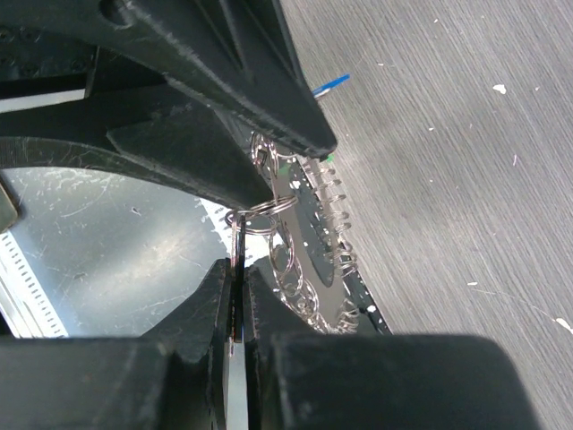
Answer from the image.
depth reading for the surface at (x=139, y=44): 0.105 m
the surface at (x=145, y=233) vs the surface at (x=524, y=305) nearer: the surface at (x=524, y=305)
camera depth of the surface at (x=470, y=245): 0.397 m
